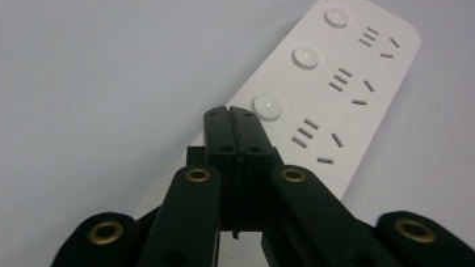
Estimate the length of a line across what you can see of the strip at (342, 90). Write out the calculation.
Actual size ≈ 6.8 cm
Edge pixels: (276, 47), (383, 117)
Apparent size = √((383 − 276)² + (117 − 47)²) = 128 px
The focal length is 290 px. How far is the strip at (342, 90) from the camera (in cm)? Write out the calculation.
Distance from the camera = focal length × actual size / apparent size = 290 × 6.8 / 128 = 15.4 cm
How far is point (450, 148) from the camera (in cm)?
17.9
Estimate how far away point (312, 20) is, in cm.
17.4
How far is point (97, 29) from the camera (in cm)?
19.6
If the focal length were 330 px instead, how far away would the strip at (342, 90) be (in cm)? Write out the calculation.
Distance from the camera = focal length × actual size / apparent size = 330 × 6.8 / 128 = 17.5 cm
